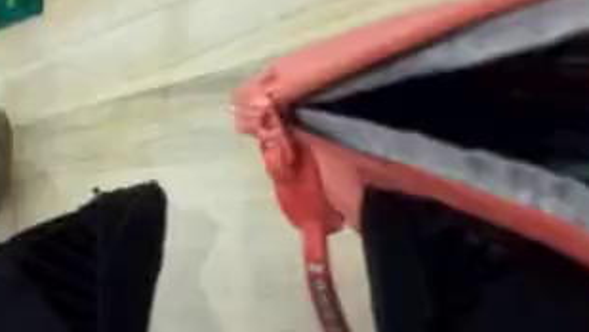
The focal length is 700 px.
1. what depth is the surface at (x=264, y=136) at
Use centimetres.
18.5 cm
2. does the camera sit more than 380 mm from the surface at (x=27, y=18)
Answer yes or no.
yes
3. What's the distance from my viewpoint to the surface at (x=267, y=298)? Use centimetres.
32.3 cm
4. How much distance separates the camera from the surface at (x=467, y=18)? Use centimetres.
13.7 cm
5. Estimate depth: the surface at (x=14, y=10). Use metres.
0.554 m
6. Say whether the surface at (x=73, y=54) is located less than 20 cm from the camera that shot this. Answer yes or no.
no
